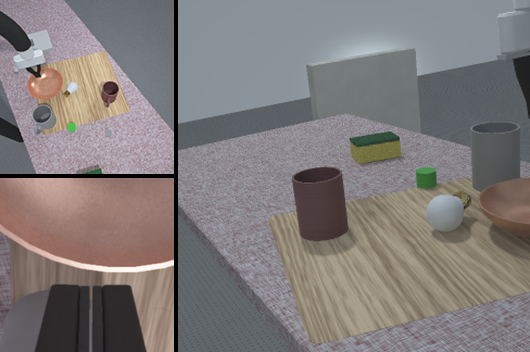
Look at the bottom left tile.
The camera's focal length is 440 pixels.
Query: From this vantage point, how far off is the point at (165, 221)?
Options: 231mm | 612mm | 376mm
Result: 231mm
Query: Tell me how far into the scene the point at (172, 276) sits, measured from the camera.
Options: 165mm | 465mm | 277mm
Result: 277mm
Query: please estimate depth for the point at (41, 221)
Options: 363mm | 228mm
Result: 228mm
Query: If I'm looking through this camera, how far away is the point at (65, 253)?
Options: 105mm | 227mm
Result: 227mm
Query: Report the depth value at the point at (133, 253).
Options: 132mm | 76mm | 230mm
Result: 230mm
